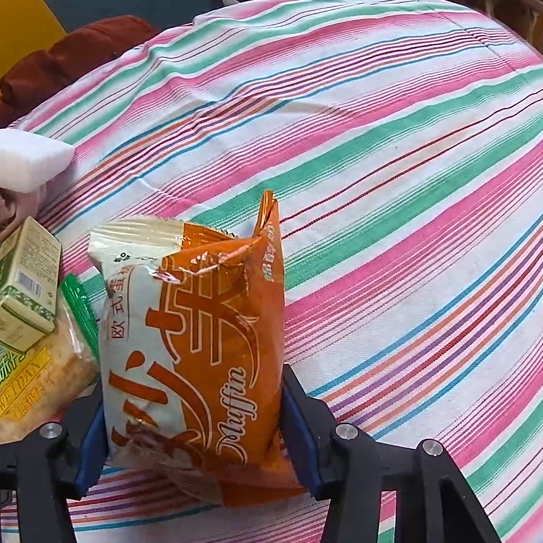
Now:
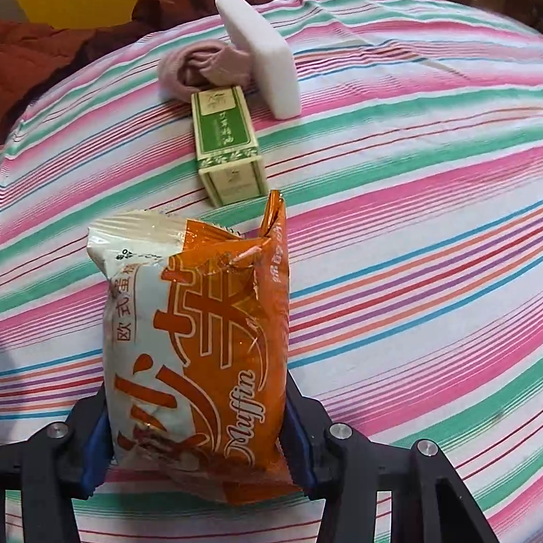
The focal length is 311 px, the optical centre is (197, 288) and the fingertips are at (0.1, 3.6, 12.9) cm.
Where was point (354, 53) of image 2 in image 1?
[186, 125]
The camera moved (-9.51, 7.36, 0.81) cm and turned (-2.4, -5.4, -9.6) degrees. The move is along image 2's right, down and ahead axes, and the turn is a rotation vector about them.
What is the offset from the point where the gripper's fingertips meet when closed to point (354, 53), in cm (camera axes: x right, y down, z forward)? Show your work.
In image 1: (186, 125)
Lens distortion: too large to triangulate
Depth ≈ 16.7 cm
Right of the camera ≈ 12.3 cm
Down from the camera ≈ -18.5 cm
Offset = (right, down, depth) − fingertips = (12.3, -18.5, 16.7) − (0.1, 3.6, 12.9) = (12.2, -22.1, 3.8) cm
Would the fingertips close on that exact spot? no
